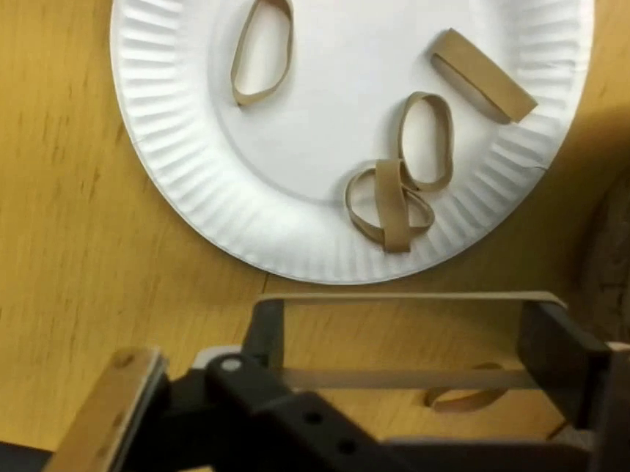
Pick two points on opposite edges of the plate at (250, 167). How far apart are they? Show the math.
Actual size: about 21.5 cm
Opposite edges: (132, 142), (561, 142)
Apparent size = 561 - 132 = 429 px
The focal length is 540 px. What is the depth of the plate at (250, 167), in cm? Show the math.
Depth = focal length * actual size / apparent size = 540 * 21.5 / 429 = 27.1 cm
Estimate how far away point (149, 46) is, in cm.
25.7
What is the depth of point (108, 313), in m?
0.330
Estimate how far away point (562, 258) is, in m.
0.311
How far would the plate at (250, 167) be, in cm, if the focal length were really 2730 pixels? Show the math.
Depth = focal length * actual size / apparent size = 2730 * 21.5 / 429 = 136.8 cm
